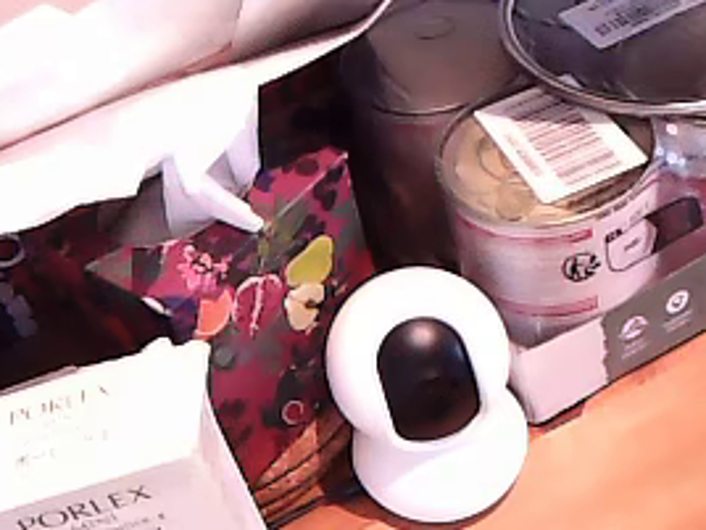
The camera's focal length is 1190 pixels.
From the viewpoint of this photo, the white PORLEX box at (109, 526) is 41.9 cm away.
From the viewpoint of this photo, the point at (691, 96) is 55.2 cm away.
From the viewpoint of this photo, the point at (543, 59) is 58.6 cm away.
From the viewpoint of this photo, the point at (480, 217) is 51.3 cm away.
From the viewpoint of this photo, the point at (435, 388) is 49.8 cm away.
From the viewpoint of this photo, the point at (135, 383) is 43.0 cm away.
